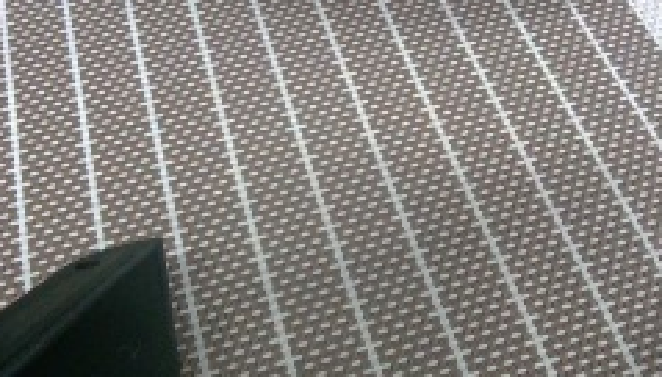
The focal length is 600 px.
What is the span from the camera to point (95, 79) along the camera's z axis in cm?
13.0

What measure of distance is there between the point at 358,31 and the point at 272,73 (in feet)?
0.066

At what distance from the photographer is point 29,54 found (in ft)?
0.445

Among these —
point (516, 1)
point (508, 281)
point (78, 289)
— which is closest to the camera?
point (78, 289)

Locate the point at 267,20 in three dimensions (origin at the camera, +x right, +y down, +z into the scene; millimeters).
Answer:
(-13, -35, 134)

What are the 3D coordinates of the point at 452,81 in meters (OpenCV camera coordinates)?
(0.025, -0.021, 0.120)

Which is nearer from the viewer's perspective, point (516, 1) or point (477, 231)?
point (477, 231)

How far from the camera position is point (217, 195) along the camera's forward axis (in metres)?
0.113

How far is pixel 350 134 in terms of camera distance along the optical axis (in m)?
0.117

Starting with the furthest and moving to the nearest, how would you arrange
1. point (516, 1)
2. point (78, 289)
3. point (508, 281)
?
point (516, 1)
point (508, 281)
point (78, 289)

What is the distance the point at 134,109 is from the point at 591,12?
0.316 ft

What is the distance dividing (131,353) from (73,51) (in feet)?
0.262

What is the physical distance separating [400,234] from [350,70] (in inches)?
1.51

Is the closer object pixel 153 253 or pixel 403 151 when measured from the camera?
pixel 153 253

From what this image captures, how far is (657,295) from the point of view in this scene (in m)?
0.093

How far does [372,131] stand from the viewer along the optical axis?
116 millimetres

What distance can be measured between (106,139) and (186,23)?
32mm

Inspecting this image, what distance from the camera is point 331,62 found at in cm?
12.6

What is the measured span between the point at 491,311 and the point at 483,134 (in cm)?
3.6

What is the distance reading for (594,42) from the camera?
12.2 centimetres

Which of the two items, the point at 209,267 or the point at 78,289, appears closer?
the point at 78,289

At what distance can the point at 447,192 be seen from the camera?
0.353 ft

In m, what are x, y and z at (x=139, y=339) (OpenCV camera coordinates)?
(-0.024, 0.020, 0.080)
